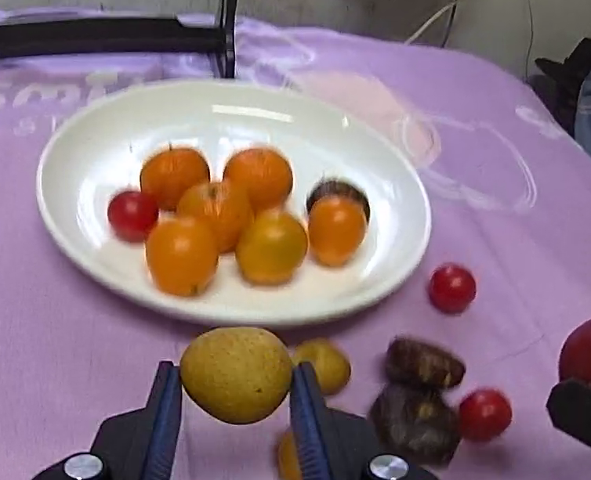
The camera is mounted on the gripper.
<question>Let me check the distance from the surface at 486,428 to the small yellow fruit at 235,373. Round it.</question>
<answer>17 centimeters</answer>
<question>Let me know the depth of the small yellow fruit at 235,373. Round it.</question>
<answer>11 centimeters</answer>
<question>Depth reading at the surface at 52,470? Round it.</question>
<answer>7 centimeters</answer>
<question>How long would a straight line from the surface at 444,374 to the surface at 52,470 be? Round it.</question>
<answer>19 centimeters</answer>
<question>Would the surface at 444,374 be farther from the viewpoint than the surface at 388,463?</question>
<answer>yes</answer>
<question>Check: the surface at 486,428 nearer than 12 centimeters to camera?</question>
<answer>no</answer>
